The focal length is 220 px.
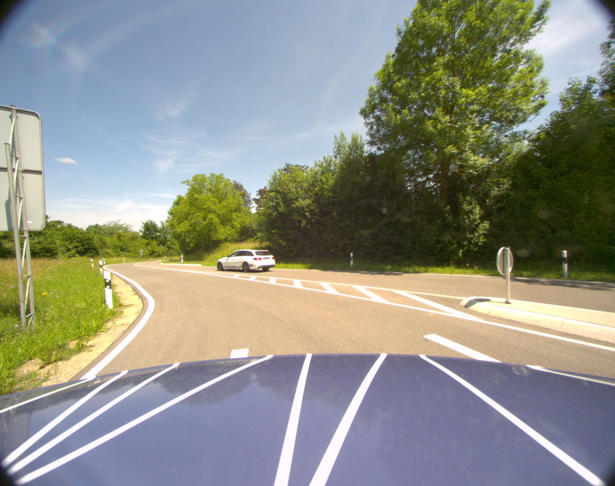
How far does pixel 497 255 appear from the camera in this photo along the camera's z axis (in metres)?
11.8

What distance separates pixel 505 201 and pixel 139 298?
17194 mm

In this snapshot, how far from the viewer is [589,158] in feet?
31.2

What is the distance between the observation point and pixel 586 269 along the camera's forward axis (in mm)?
9512

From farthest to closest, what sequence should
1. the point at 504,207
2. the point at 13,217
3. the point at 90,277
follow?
the point at 90,277 > the point at 504,207 > the point at 13,217

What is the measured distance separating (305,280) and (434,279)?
5.64m

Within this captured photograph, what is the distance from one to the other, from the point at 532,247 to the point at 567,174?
12.6 feet

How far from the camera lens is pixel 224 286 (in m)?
9.41

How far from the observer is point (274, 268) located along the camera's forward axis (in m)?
14.1

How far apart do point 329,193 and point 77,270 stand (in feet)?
78.4

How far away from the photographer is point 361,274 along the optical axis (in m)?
12.3

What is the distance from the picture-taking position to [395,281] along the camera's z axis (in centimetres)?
953

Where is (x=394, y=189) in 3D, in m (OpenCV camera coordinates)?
(5.08, -3.14, 12.90)

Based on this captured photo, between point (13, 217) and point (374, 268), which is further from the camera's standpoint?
point (374, 268)

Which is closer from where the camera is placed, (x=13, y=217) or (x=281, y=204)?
(x=13, y=217)

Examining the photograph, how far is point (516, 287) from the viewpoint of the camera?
751 centimetres

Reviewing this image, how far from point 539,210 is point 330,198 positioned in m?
11.6

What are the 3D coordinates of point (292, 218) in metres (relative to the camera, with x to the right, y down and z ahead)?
(-1.28, -2.15, 19.09)

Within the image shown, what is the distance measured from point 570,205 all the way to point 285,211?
1677 centimetres

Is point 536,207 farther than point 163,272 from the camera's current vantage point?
No

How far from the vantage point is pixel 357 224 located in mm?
16893

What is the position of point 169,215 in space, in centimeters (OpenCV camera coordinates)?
(-2660, -518, 4269)

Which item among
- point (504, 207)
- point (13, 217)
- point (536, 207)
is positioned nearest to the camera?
point (13, 217)
